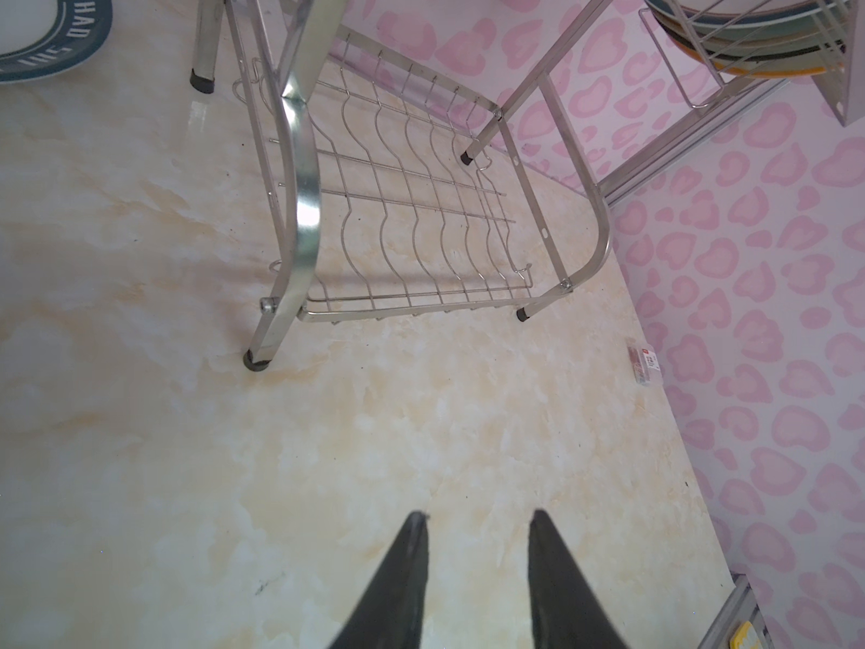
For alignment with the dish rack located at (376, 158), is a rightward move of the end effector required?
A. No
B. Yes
A
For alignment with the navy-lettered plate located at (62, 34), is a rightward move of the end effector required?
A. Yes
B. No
B
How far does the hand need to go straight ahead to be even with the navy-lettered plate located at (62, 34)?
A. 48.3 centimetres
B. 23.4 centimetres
B
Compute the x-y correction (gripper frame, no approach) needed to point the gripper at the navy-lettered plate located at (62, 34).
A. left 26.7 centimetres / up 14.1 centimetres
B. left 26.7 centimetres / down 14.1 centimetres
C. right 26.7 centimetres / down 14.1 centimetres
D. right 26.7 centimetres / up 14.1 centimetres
A
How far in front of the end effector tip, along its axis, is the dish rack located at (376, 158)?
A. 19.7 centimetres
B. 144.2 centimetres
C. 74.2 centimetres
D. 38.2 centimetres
D
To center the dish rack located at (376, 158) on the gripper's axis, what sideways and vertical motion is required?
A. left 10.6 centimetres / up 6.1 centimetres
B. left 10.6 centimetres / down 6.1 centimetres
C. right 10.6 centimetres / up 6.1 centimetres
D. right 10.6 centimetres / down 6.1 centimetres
A
